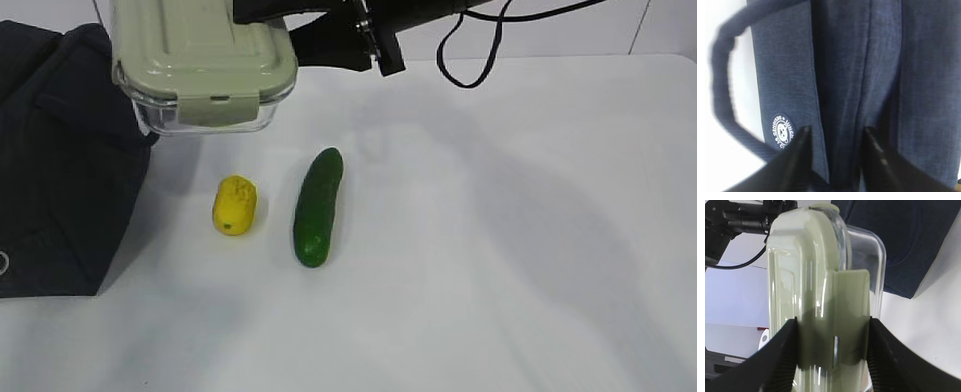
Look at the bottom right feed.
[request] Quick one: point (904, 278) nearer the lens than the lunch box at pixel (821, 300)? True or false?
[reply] False.
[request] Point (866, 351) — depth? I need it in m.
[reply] 0.11
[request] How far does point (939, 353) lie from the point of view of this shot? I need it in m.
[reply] 0.33
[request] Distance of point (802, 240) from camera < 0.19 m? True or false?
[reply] True.
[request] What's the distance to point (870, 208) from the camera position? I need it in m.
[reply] 0.28
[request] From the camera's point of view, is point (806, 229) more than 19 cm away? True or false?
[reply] False.
